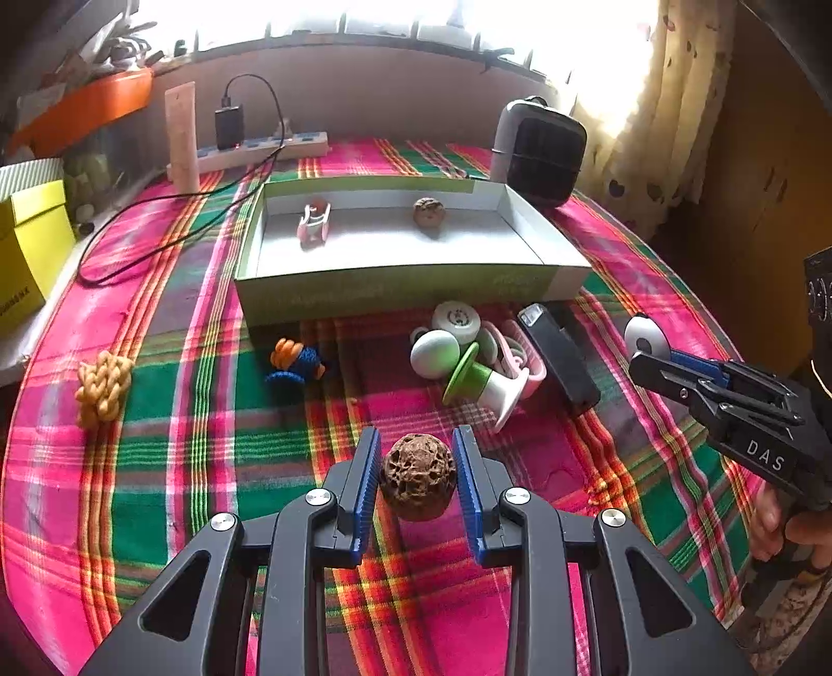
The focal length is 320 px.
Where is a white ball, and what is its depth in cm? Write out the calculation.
Position in the image: (434, 355)
Edges: (435, 330), (435, 379)
Span in the image = 379 - 330 = 49 px
Actual span ~ 2.4 cm
Depth = focal length * actual span / span in the image = 320 * 2.4 / 49 = 15.7 cm
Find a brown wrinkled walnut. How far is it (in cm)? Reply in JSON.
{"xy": [417, 482], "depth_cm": 9.6}
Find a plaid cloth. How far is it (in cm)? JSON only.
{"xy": [209, 444], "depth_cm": 12.5}
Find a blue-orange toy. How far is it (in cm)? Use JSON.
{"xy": [296, 362], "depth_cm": 14.3}
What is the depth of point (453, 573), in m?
0.108
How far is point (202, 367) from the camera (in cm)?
15.0
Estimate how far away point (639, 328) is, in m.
0.150
